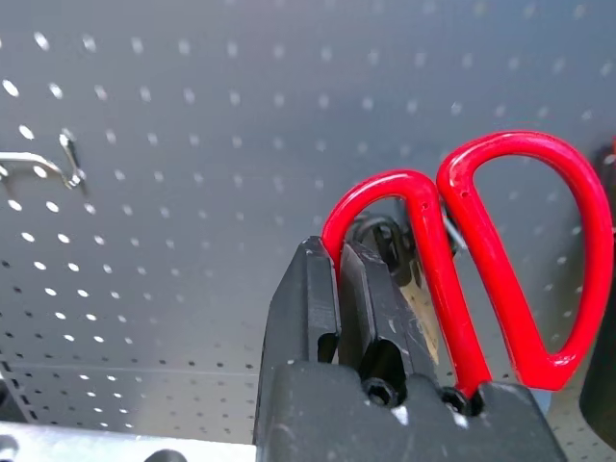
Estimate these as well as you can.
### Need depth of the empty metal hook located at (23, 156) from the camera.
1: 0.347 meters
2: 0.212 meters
2

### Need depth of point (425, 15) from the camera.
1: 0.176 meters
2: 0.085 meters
1

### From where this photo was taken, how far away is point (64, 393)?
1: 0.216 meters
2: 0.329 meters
2

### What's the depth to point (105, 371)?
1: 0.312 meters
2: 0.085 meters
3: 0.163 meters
1

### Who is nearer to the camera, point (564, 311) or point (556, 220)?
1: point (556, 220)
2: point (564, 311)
1

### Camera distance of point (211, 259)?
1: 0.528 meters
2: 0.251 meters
2

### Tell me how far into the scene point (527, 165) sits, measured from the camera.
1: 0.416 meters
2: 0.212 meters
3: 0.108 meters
2

